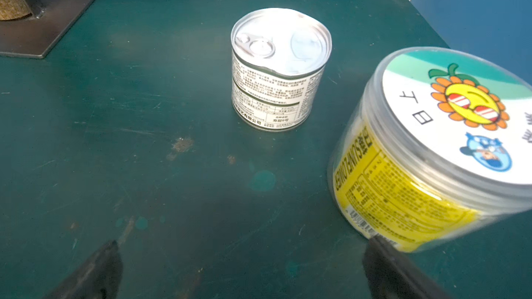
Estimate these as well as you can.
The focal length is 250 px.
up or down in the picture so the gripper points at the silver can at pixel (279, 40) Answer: Up.
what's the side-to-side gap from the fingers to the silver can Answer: Right: 0.028 metres.
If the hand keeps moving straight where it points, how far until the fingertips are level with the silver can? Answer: 0.141 metres.
